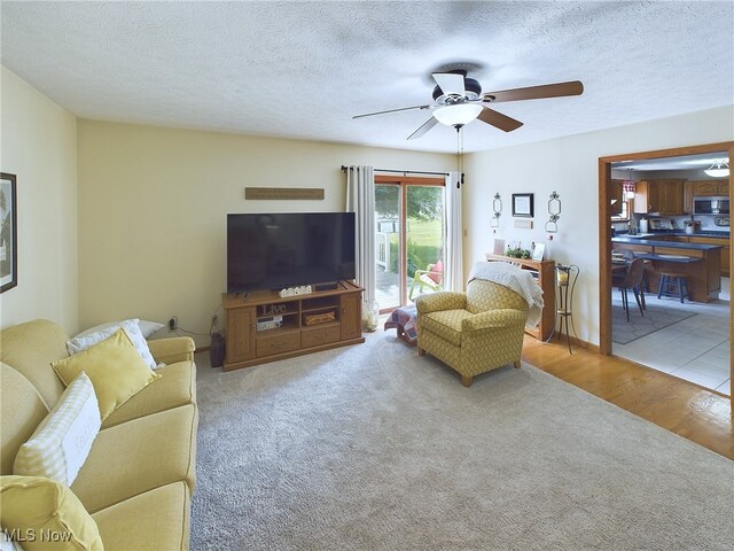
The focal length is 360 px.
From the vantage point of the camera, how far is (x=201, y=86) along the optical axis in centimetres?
249

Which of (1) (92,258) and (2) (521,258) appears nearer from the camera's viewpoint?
(1) (92,258)

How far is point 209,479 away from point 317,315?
216cm

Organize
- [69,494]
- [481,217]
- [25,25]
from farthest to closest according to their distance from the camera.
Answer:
1. [481,217]
2. [25,25]
3. [69,494]

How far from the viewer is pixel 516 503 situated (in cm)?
190

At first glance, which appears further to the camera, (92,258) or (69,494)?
(92,258)

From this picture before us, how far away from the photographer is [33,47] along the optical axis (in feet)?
6.30

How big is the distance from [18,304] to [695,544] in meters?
3.96

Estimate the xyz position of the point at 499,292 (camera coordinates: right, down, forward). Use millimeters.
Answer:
(1346, 169, 3633)

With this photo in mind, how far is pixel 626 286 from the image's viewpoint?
5020 mm

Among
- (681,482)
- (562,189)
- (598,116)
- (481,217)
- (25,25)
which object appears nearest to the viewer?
(25,25)

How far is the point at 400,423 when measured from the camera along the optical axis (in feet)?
8.66

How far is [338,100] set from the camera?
2814 millimetres

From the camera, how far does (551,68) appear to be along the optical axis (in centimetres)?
221

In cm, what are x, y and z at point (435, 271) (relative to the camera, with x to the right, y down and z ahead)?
(107, -6, 562)

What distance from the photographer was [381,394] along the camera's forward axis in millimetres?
3068

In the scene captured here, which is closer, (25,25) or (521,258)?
(25,25)

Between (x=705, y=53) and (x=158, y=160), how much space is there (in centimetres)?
430

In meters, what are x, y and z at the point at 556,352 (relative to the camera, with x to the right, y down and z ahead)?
(2.10, 0.86, 3.96)

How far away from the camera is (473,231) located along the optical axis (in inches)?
218

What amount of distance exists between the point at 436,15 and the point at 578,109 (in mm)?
2099

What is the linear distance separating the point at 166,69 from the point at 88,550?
240 cm

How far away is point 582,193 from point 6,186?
4923 mm
